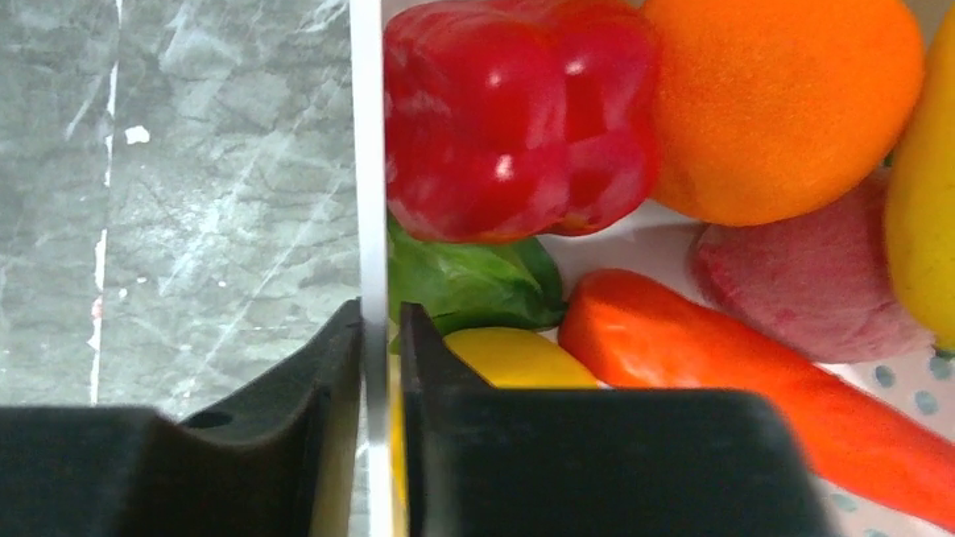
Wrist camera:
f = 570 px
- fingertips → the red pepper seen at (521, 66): 2.8 inches
